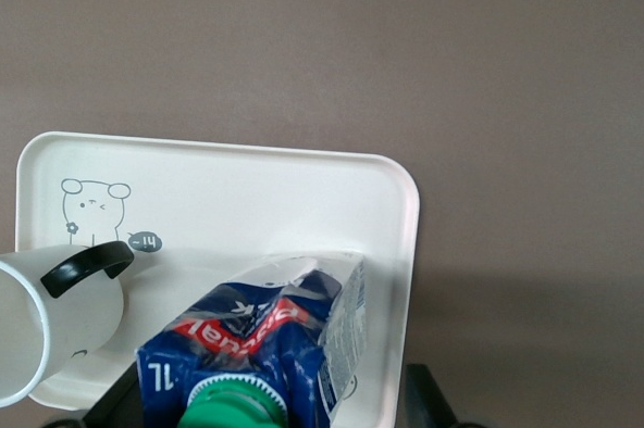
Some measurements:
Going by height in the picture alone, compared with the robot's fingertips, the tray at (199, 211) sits higher.
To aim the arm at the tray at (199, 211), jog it 0.073 m to the left and 0.049 m up.
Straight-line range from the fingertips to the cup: 0.248 m.
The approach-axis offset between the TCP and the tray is 0.163 m.
